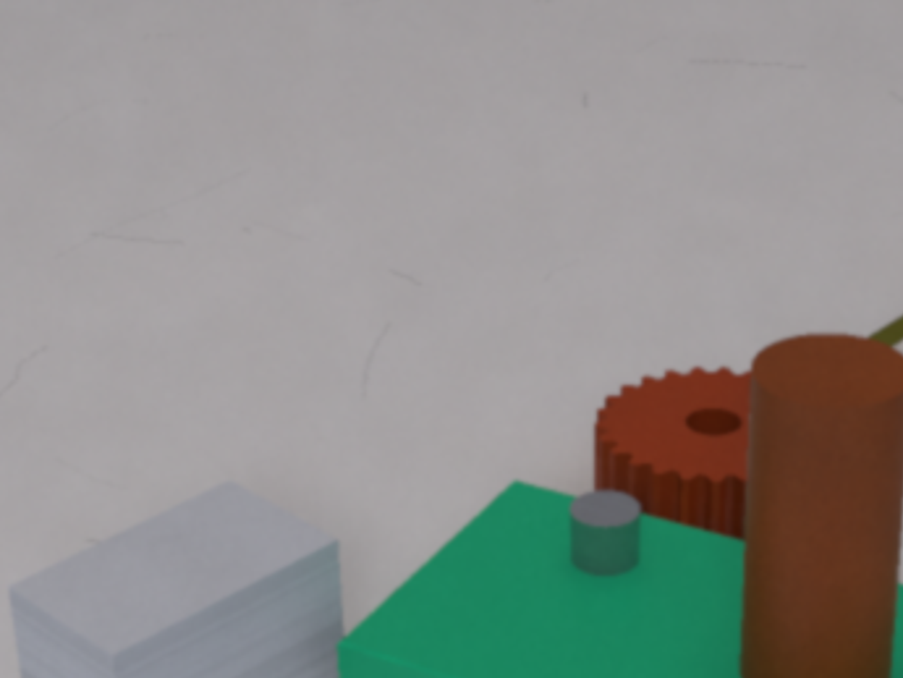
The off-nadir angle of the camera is 63 deg.
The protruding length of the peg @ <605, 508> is 0.3 inches.
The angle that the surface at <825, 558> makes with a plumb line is 0 deg.
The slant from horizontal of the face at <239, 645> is 90 deg.
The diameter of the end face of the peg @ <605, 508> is 0.4 inches.
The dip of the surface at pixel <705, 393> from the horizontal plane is 0 deg.
